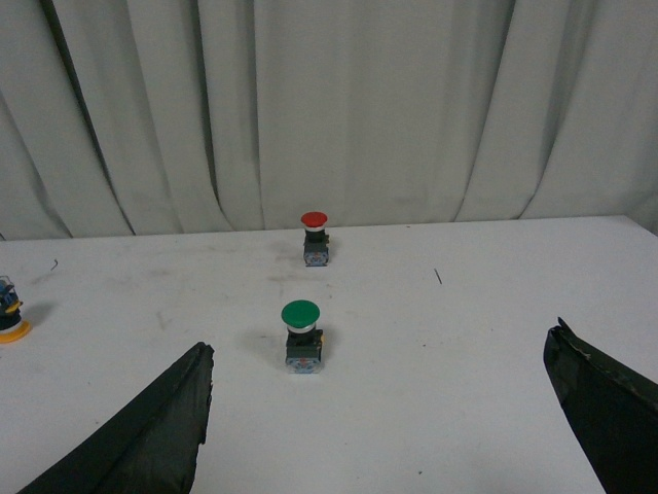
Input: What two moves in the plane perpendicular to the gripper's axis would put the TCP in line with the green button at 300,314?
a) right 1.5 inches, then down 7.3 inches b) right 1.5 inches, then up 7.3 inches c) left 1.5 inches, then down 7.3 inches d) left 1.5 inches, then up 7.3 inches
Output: c
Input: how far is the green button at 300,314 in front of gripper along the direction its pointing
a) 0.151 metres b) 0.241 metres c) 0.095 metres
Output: b
